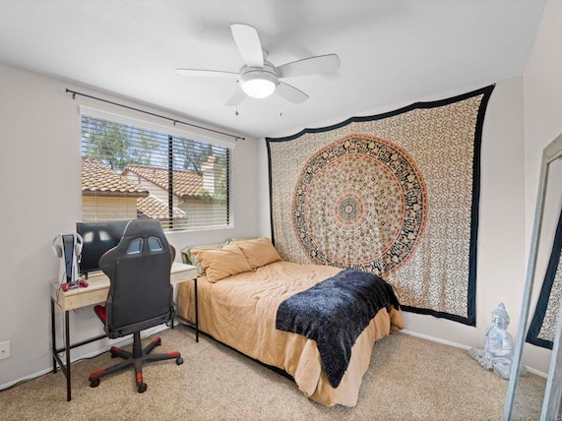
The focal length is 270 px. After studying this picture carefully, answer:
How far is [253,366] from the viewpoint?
222 cm

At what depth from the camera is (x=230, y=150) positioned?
3726 millimetres

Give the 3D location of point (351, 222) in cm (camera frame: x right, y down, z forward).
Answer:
(80, 14, 311)

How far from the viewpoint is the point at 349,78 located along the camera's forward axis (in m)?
2.29

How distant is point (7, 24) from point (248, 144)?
269 centimetres

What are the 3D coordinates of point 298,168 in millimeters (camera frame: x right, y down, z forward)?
(227, -554, 3570)

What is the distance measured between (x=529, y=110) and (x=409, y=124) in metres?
0.87

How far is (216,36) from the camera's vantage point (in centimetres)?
170

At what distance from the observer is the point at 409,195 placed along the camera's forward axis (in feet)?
9.07

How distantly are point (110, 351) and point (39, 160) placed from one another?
5.70ft

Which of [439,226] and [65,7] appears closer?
[65,7]

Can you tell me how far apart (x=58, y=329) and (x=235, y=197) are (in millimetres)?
2326

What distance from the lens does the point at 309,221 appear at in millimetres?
3459

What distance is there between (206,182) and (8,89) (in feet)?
6.33

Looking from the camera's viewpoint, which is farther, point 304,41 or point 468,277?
point 468,277

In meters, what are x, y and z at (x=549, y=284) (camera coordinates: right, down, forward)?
(1.30, 0.36, 1.36)

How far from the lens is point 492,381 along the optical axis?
2083mm

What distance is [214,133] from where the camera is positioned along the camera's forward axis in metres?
3.43

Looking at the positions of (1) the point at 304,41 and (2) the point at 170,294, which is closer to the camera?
(1) the point at 304,41

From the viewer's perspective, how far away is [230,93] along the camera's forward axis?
2519 millimetres

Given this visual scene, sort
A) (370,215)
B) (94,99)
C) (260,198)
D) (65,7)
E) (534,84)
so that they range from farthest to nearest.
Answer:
(260,198)
(370,215)
(94,99)
(534,84)
(65,7)

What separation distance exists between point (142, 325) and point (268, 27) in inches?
87.1

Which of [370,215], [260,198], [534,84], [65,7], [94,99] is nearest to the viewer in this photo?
[65,7]
